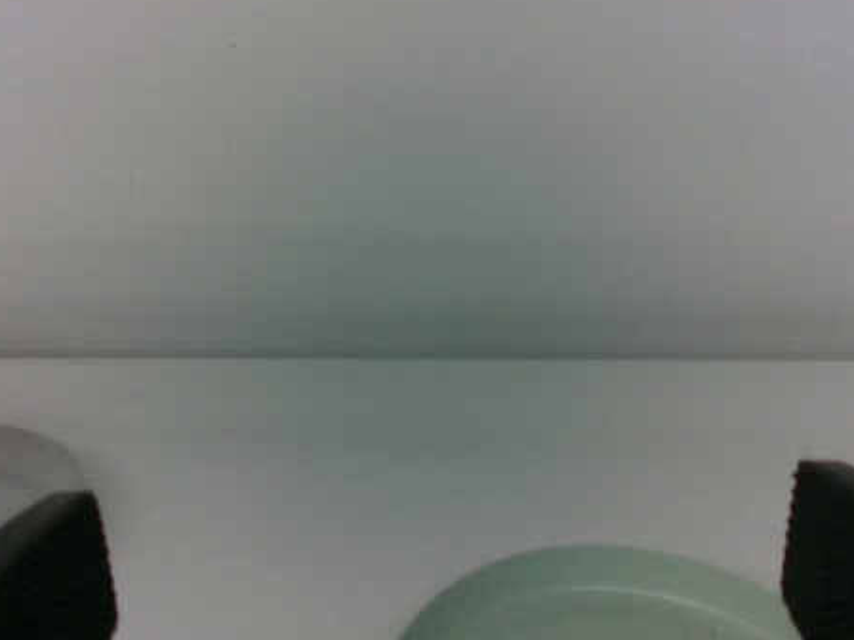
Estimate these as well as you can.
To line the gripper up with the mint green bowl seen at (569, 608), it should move 0.063 meters right and 0.183 meters down.
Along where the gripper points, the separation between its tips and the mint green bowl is 0.229 meters.
